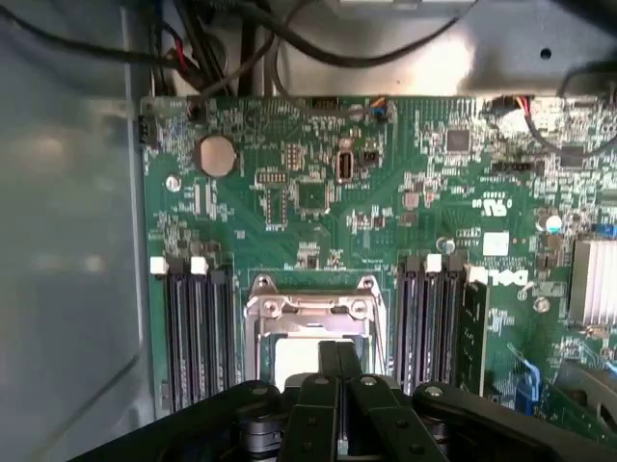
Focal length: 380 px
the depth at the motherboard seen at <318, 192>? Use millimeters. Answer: 197 mm.
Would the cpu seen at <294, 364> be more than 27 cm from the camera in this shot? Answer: No.
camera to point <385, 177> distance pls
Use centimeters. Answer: 19.5 cm.
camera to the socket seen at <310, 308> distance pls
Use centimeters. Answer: 20.0 cm.
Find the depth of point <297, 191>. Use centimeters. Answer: 19.7 cm.
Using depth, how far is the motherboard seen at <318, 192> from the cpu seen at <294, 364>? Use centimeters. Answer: 9.2 cm.
